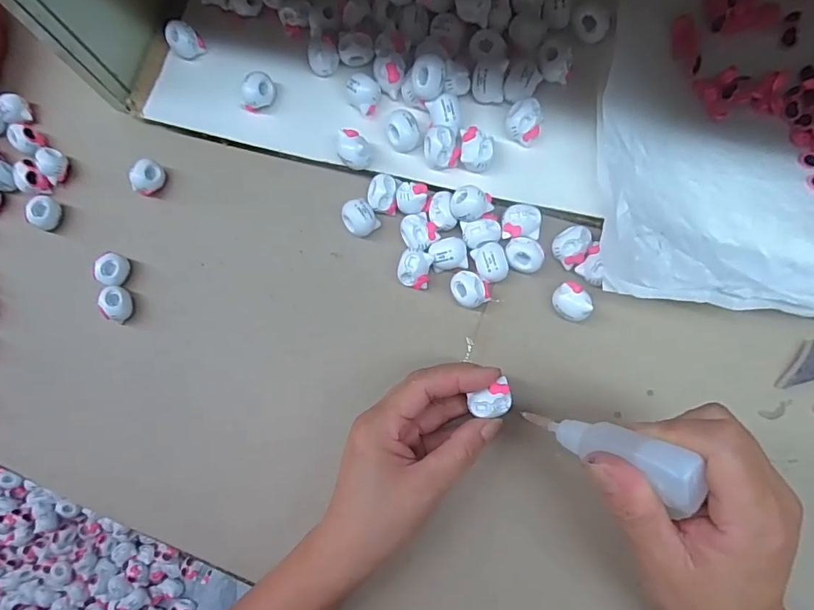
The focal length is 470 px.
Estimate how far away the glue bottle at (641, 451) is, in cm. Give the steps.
Edge pixels: (529, 413), (689, 517)
Real span ≈ 9.2 cm
Span in the image = √((689 − 529)² + (517 − 413)²) = 191 px
Depth = focal length × real span ÷ span in the image = 470 × 9.2 ÷ 191 = 22.6 cm
